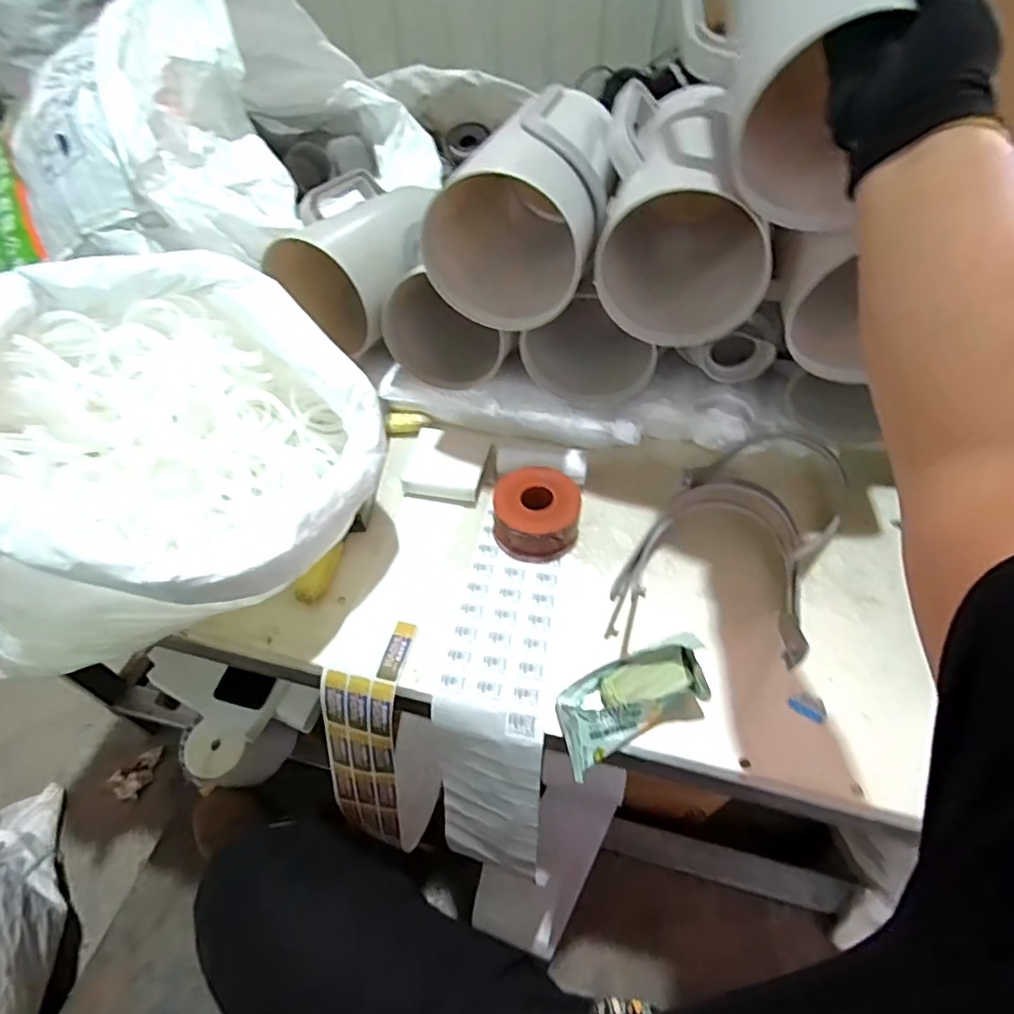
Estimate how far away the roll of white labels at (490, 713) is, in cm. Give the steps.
Edges: (490, 507), (459, 854)
True size ≈ 36.6 cm
Size in the image = √((490 - 459)² + (854 - 507)²) = 348 px
Focal length ≈ 560 px
Distance from the camera = focal length · true size / size in the image = 560 · 36.6 / 348 = 58.9 cm
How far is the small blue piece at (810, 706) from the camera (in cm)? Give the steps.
Edges: (788, 698), (827, 719)
True size ≈ 4.2 cm
Size in the image = √((827 - 788)² + (719 - 698)²) = 44 px
Distance from the camera = focal length · true size / size in the image = 560 · 4.2 / 44 = 53.5 cm
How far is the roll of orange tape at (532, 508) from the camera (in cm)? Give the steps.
Edges: (537, 466), (537, 562)
True size ≈ 11.0 cm
Size in the image = 562 - 466 = 96 px
Distance from the camera = focal length · true size / size in the image = 560 · 11.0 / 96 = 64.2 cm
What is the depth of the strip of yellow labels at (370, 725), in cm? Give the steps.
Edges: (389, 637), (422, 838)
True size ≈ 23.8 cm
Size in the image = √((422 - 389)² + (838 - 637)²) = 204 px
Distance from the camera = focal length · true size / size in the image = 560 · 23.8 / 204 = 65.3 cm
